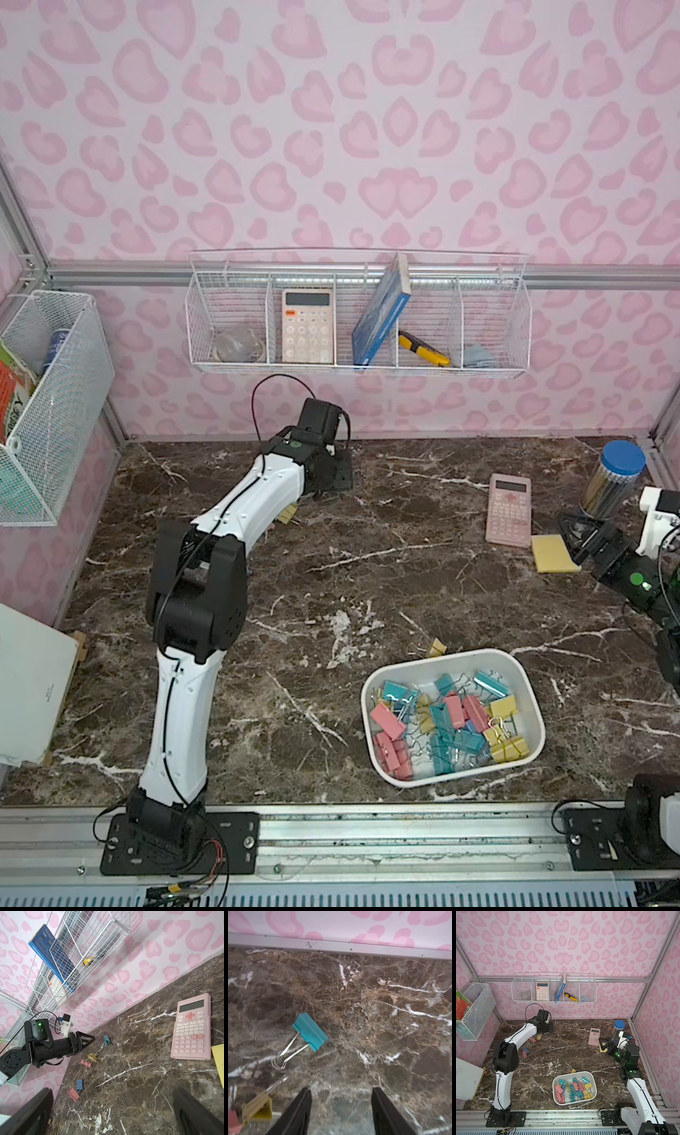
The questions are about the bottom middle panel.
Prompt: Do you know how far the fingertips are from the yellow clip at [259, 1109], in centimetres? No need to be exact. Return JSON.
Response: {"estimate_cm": 10}

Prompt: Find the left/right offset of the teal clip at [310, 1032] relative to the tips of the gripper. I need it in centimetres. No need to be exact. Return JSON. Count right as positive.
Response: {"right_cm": -4}

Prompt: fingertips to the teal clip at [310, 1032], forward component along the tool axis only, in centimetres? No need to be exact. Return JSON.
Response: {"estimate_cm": 9}

